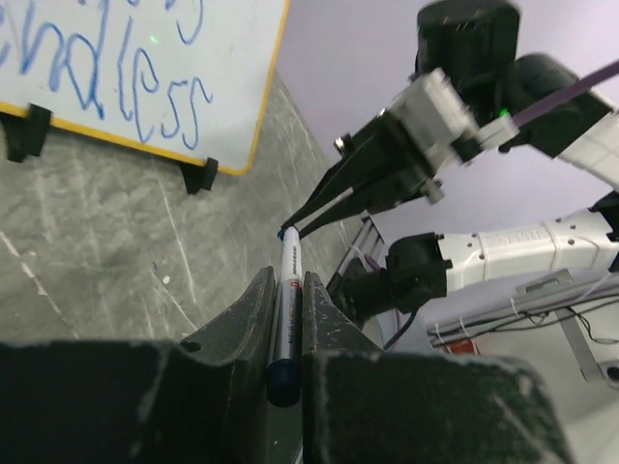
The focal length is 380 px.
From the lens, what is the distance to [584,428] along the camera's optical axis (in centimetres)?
92.7

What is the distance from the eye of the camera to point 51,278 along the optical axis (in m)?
0.233

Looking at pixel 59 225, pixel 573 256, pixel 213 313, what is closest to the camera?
pixel 59 225

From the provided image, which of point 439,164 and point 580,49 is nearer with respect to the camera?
point 439,164

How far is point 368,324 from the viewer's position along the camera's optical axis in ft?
1.955

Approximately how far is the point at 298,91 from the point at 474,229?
17.87 inches

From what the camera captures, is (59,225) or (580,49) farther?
(580,49)

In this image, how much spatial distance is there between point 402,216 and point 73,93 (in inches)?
25.67

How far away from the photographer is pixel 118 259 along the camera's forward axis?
0.277 m

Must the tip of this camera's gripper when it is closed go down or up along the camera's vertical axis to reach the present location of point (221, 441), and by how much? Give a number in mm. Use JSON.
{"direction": "down", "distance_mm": 17}

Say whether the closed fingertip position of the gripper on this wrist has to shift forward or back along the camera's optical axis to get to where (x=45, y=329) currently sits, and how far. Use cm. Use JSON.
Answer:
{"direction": "forward", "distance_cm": 7.0}

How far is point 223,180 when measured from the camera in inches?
16.97

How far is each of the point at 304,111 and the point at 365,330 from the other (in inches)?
18.24

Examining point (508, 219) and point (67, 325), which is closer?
point (67, 325)

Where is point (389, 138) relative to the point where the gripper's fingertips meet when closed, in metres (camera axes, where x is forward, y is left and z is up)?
(0.123, -0.064, 0.087)

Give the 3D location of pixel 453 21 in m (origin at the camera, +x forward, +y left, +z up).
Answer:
(0.269, -0.104, 0.153)

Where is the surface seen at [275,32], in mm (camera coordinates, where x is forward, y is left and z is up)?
(399, 35, 214)

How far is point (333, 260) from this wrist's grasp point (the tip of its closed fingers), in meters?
0.441

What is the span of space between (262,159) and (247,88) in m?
0.150

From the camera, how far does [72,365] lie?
0.112ft

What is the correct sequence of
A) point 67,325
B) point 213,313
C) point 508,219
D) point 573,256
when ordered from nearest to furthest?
point 67,325, point 213,313, point 573,256, point 508,219

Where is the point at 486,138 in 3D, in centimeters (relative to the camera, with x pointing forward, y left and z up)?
(22.2, -10.5, 5.7)

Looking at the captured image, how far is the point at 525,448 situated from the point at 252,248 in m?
0.401

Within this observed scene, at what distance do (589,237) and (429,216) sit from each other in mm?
350

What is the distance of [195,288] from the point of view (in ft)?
1.080

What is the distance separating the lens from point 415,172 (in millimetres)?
275

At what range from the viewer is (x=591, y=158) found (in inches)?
13.54
